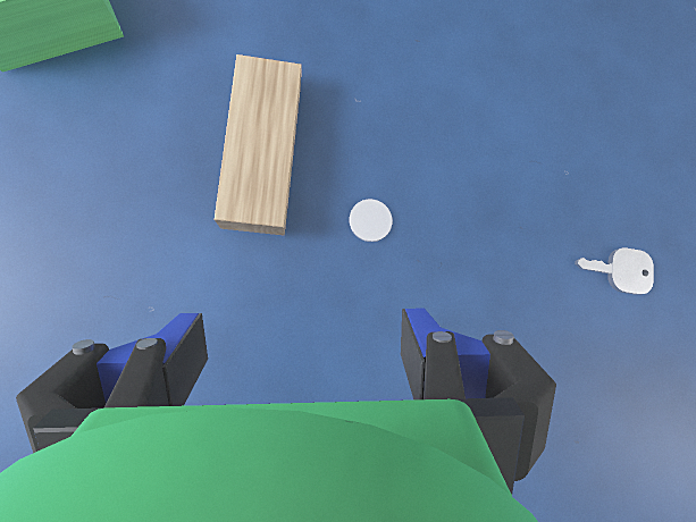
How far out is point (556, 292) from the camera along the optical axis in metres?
0.23

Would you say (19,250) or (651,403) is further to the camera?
(651,403)

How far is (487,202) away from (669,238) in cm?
10.9

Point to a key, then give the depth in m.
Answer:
(625,270), 0.228 m

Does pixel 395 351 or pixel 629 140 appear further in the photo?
pixel 629 140

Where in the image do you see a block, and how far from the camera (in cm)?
(259, 146), 19.5 cm

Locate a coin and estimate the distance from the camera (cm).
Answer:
[370,220], 21.4 cm

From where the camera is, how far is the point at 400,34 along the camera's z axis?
9.28 inches

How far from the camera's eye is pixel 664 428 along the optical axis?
22.1cm

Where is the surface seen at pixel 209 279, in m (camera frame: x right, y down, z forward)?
(-0.067, 0.009, 0.201)

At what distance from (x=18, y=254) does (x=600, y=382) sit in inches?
11.59

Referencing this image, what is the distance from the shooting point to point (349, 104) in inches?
8.86

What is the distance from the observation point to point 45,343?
7.36 inches

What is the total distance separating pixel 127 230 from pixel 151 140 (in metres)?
0.05

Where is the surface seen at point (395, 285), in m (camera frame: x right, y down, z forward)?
(0.024, 0.013, 0.213)

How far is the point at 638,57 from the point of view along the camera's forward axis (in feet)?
0.84

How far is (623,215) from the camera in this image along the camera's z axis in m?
0.24

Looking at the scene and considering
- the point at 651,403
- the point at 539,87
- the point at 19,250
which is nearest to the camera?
the point at 19,250

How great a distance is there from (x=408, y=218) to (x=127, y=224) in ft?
0.46

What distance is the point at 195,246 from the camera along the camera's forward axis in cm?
20.2
